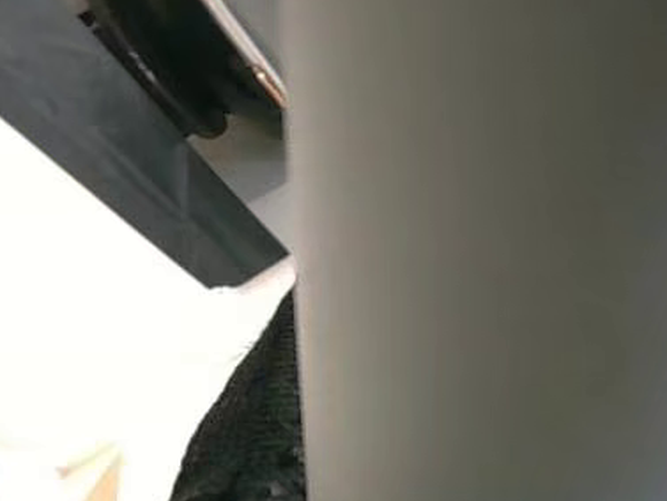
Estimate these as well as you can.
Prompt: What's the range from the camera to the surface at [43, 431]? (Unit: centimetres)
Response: About 33.6 cm.

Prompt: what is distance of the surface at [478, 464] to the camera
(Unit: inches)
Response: About 2.1 in.

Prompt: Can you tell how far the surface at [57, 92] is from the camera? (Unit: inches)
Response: About 22.4 in.

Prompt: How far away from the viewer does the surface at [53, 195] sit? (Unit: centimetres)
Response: About 42.1 cm.

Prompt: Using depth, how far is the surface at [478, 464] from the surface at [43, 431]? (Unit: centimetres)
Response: About 32.0 cm.

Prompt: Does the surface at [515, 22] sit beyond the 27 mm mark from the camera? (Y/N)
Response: Y.

